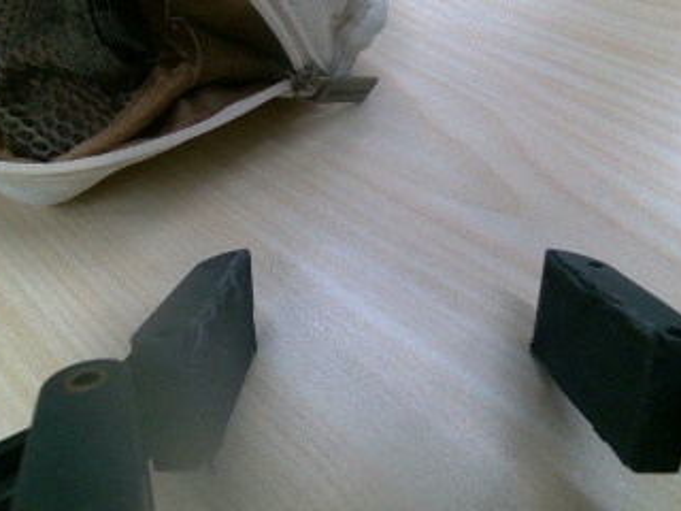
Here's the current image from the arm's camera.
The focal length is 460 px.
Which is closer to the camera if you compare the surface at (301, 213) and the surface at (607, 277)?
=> the surface at (607, 277)
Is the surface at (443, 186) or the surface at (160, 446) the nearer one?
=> the surface at (160, 446)
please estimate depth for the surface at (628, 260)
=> approximately 12.0 cm
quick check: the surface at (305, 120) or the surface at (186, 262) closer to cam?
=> the surface at (186, 262)
